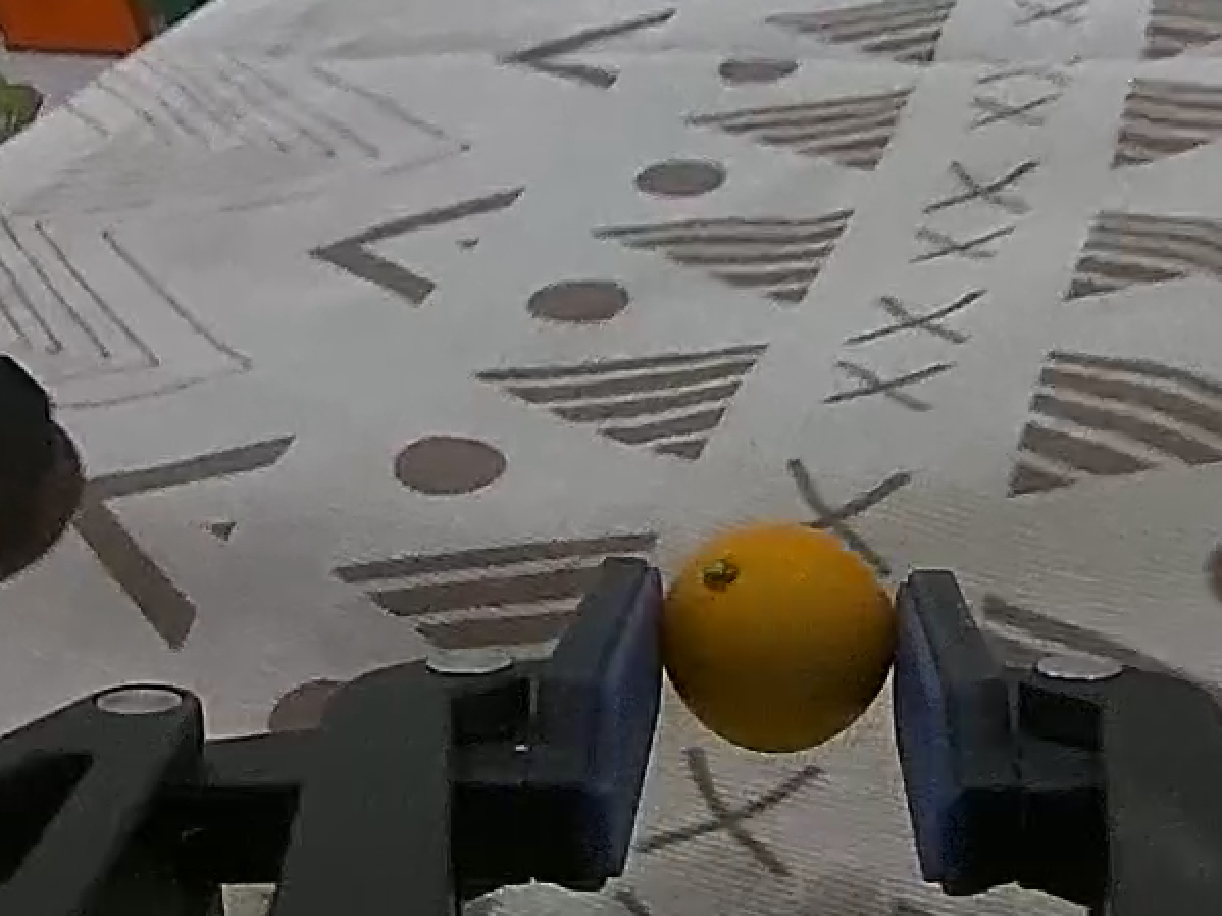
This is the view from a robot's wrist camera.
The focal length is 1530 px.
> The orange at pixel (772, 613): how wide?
0.8 inches
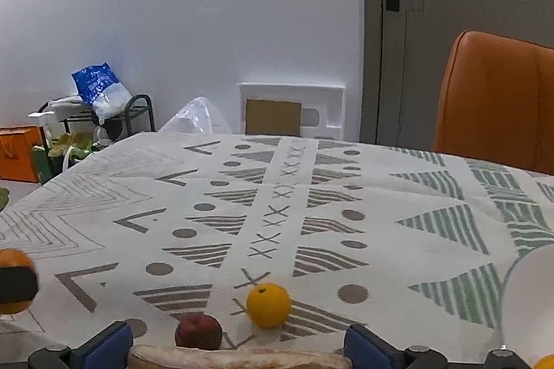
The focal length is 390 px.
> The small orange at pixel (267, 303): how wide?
1.0 inches
